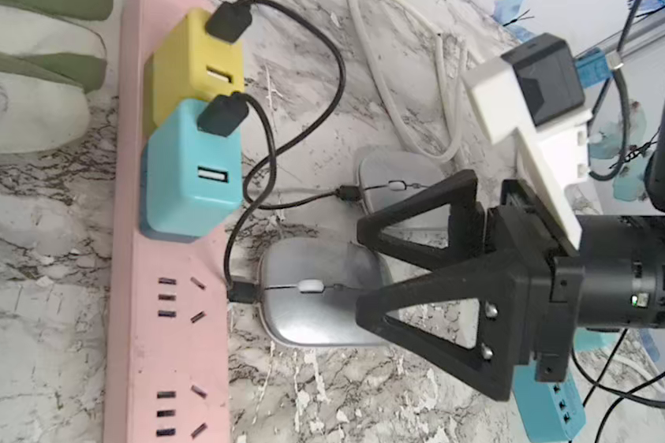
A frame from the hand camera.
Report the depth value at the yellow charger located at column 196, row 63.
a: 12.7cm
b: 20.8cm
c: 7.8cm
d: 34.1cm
b
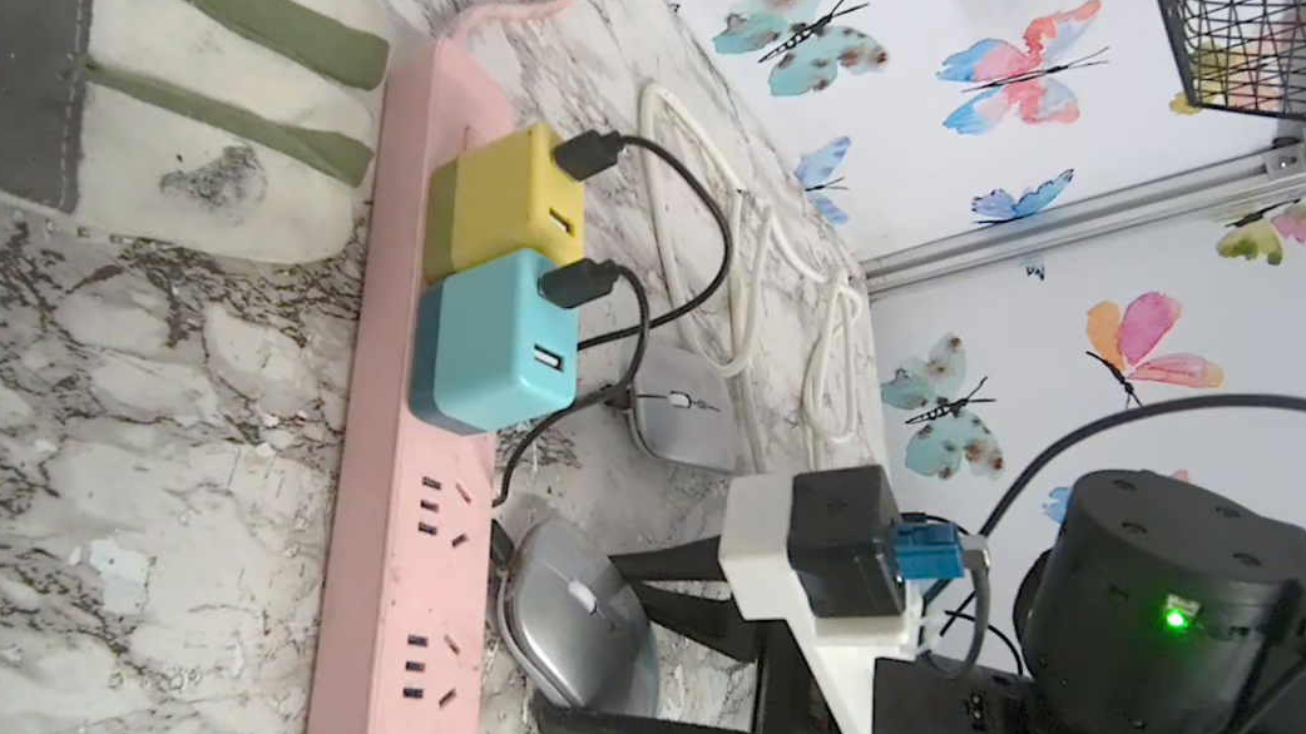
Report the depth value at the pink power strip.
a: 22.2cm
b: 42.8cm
a
